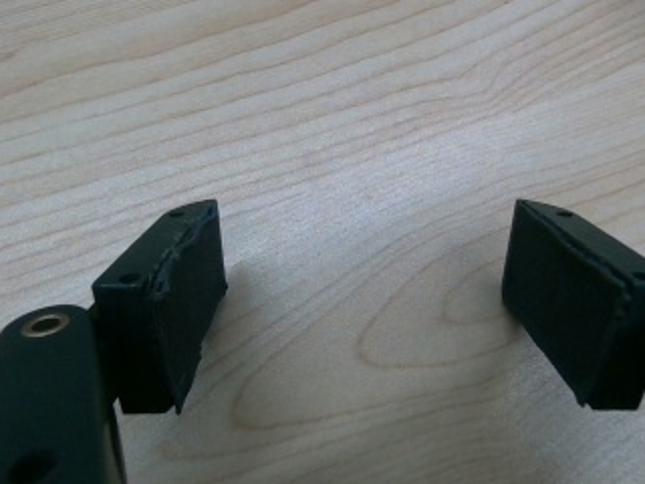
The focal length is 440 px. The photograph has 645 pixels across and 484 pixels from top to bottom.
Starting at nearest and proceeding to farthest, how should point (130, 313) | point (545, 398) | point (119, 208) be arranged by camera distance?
point (130, 313) < point (545, 398) < point (119, 208)

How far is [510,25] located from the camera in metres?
0.14

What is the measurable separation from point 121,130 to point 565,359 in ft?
0.41

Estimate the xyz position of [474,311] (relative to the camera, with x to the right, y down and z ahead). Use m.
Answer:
(0.036, 0.016, 0.102)

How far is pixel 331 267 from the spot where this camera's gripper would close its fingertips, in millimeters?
12

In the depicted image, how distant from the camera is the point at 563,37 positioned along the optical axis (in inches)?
5.58

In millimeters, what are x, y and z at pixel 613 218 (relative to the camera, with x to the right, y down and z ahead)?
(77, -6, 113)

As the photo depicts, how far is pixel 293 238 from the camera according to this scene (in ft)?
0.37

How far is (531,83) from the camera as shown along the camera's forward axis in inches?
5.25

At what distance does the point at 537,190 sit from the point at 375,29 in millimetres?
75

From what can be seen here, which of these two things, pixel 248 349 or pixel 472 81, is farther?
pixel 472 81

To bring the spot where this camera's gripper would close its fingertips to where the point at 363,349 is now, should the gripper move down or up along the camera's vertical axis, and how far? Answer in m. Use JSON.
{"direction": "down", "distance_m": 0.029}

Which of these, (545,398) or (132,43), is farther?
(132,43)

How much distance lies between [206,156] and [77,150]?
0.120 ft

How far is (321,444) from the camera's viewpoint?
91mm

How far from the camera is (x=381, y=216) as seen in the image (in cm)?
11.4

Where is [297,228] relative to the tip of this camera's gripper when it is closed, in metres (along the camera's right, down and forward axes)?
(-0.015, 0.001, 0.005)

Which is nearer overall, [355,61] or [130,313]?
[130,313]

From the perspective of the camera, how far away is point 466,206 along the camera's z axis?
11.5 centimetres

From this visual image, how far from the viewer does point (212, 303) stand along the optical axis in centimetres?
9.0

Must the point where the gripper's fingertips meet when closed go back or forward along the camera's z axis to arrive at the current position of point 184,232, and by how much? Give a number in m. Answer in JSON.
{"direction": "back", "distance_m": 0.028}

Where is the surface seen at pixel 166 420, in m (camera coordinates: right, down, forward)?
(-0.033, 0.038, 0.094)

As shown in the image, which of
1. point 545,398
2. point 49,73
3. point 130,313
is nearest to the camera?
point 130,313

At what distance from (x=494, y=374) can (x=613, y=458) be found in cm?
2.8

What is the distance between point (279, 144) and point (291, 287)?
0.141 feet

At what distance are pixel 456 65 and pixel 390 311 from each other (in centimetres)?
8.4

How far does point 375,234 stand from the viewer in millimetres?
112
